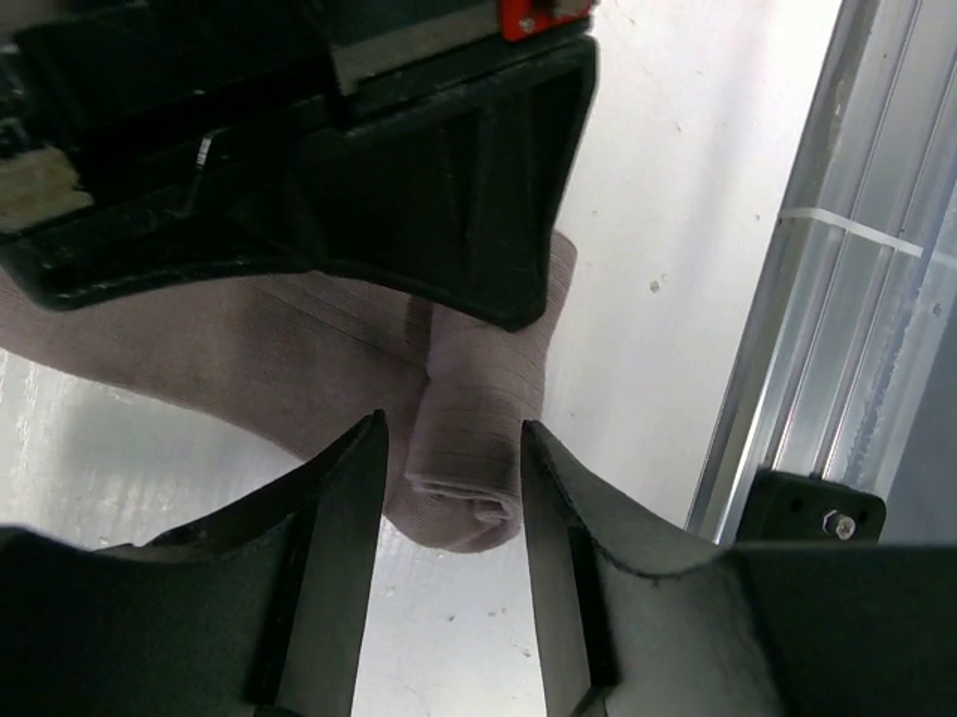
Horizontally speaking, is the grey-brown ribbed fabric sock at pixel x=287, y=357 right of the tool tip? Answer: No.
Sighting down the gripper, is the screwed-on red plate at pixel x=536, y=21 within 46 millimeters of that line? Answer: No.
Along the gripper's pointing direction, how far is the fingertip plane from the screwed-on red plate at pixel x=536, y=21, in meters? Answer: Approximately 0.021 meters.
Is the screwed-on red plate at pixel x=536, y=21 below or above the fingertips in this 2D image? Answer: Above.
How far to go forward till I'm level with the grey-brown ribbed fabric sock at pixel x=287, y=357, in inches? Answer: Approximately 1.1 inches.
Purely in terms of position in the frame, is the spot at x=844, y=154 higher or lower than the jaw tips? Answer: Higher.
